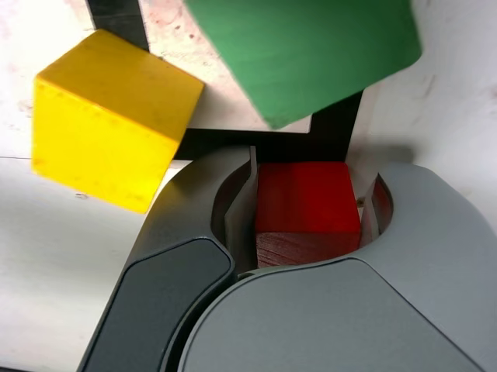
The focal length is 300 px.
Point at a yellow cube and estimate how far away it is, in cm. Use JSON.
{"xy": [108, 147], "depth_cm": 8.8}
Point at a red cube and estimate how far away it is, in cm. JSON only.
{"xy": [307, 203], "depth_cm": 11.3}
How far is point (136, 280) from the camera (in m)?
0.068
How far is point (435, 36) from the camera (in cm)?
9.1
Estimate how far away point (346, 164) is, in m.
0.128
